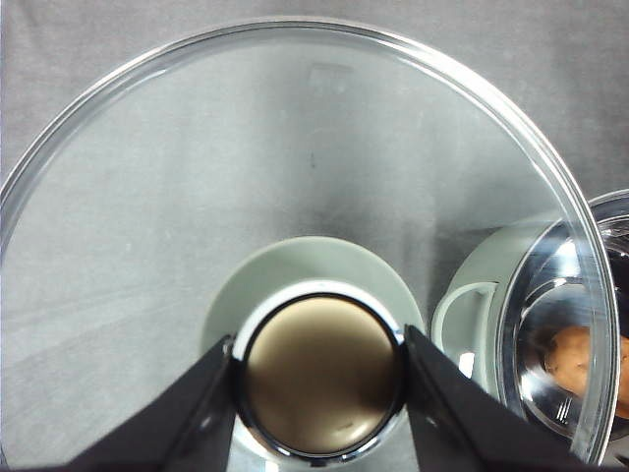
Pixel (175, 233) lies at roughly 427 millimetres from the camera.
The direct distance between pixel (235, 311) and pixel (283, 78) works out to 397 millimetres.
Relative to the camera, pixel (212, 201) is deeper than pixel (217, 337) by 321 millimetres.
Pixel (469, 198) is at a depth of 450 millimetres.
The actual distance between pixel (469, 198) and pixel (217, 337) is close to 382 millimetres.
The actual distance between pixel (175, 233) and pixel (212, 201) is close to 47 millimetres.
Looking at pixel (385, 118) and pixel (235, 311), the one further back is pixel (385, 118).
